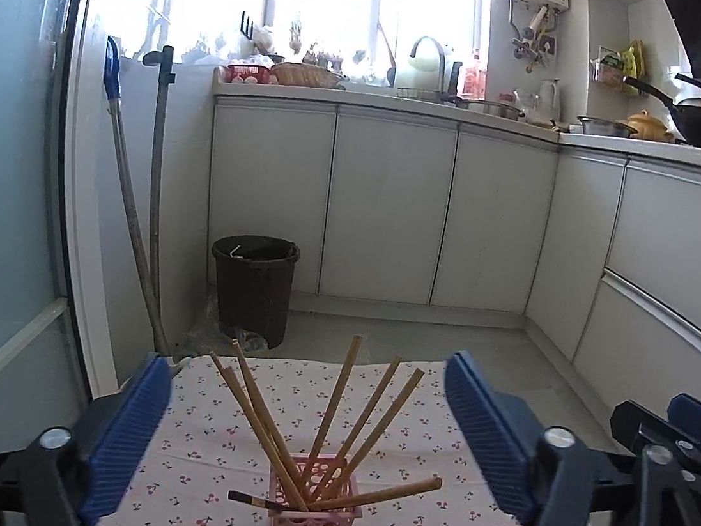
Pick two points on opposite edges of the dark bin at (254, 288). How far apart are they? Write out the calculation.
Physical span ≈ 21.5 cm
Edge pixels: (216, 281), (290, 296)
Apparent span = √((290 - 216)² + (296 - 281)²) = 76 px
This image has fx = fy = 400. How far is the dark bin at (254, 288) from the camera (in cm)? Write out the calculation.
Depth = focal length × physical span / apparent span = 400 × 21.5 / 76 = 113.2 cm
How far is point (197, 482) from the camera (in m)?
0.387
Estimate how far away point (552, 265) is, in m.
1.188
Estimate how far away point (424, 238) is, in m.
1.288
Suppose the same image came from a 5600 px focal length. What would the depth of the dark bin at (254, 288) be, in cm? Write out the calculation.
Depth = focal length × physical span / apparent span = 5600 × 21.5 / 76 = 1584.2 cm
